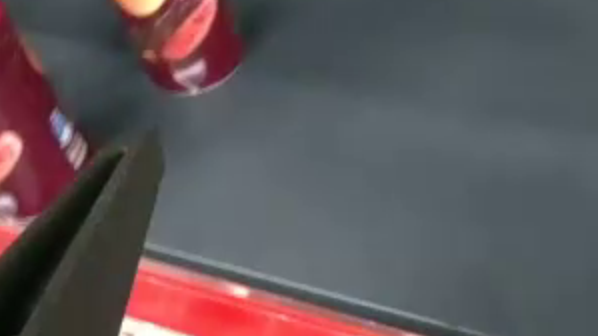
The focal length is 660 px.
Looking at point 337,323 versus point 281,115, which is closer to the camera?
point 337,323

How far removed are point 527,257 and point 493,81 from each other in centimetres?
12.2

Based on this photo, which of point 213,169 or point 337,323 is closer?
point 337,323

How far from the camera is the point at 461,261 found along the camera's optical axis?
304 millimetres

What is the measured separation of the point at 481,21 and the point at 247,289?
232 millimetres

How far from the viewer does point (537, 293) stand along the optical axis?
0.942 ft

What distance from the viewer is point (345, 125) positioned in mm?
372

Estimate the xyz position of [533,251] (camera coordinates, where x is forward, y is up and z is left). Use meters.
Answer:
(0.301, -0.039, -0.111)

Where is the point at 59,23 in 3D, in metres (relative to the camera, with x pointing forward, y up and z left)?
(0.484, 0.103, 0.170)

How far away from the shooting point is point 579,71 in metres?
0.374

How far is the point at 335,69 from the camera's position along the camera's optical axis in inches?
15.86

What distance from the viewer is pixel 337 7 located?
17.41 inches

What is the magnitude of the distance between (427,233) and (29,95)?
19.7 centimetres

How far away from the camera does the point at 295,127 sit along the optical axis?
1.236 feet

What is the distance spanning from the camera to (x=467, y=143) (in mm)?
351

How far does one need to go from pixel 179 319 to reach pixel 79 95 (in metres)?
0.171

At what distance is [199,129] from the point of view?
38.9cm

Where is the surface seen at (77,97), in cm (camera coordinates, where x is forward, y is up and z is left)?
(42.8, 4.5, 13.9)

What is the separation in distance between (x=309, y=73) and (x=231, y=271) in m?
0.142

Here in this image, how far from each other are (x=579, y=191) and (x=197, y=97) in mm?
227
